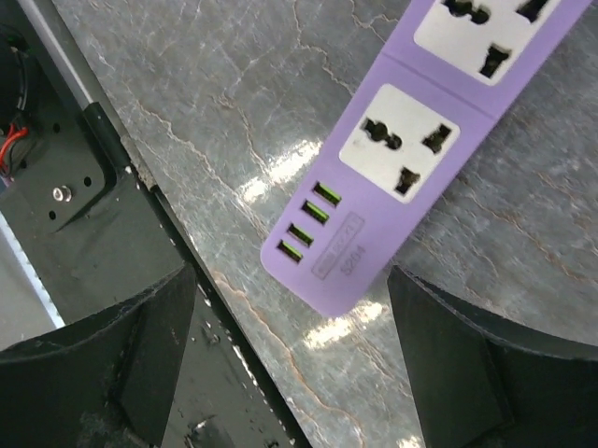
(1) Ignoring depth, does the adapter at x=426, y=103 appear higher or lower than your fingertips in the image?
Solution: Higher.
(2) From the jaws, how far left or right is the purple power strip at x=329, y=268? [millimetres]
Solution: 16 mm to the right.
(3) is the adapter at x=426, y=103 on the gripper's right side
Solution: Yes.
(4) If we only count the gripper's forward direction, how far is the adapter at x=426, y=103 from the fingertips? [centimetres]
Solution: 4 cm.
